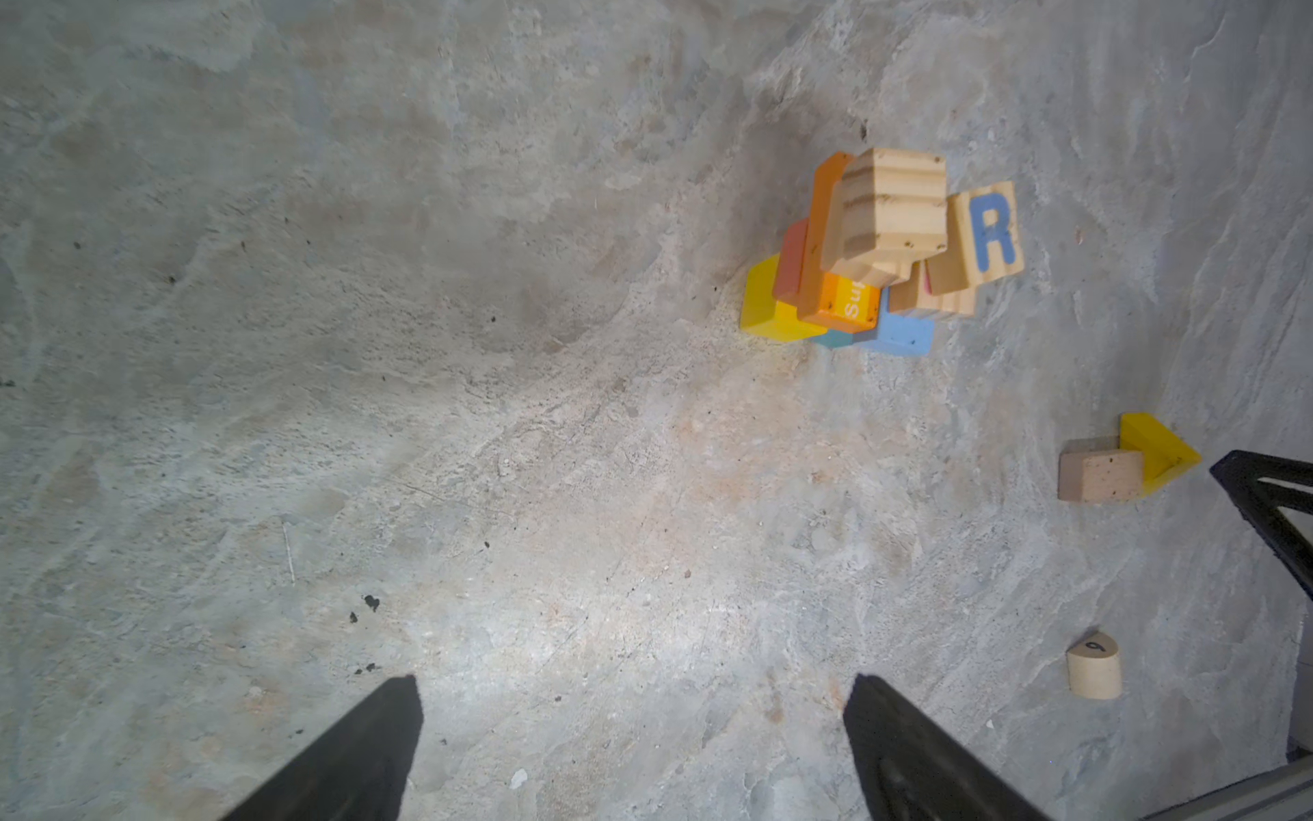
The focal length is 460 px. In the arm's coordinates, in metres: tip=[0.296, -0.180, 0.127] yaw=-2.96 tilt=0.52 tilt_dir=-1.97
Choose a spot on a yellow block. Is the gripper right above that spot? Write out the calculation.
Yellow block: pixel (1158, 451)
Spot straight below the gripper: (549, 547)
Offset right in the image ≈ 0.404 m
Offset up in the image ≈ 0.036 m
Image right, in the arm's axes = (cos(yaw), sin(yaw)) = (cos(-2.96), sin(-2.96)) = (-0.984, -0.181)
Image up, in the arm's axes = (-sin(yaw), cos(yaw)) = (0.181, -0.984)
Move = offset right × image right + offset up × image up = 0.404 × (-0.984, -0.181) + 0.036 × (0.181, -0.984) = (-0.391, -0.109) m
Target = tip + move = (0.296, -0.180) + (-0.391, -0.109) = (-0.095, -0.289) m
Length of the move = √((-0.391)² + (-0.109)²) = 0.406 m
Lined up (within 0.02 m)? 0.406 ≥ 0.02, so no
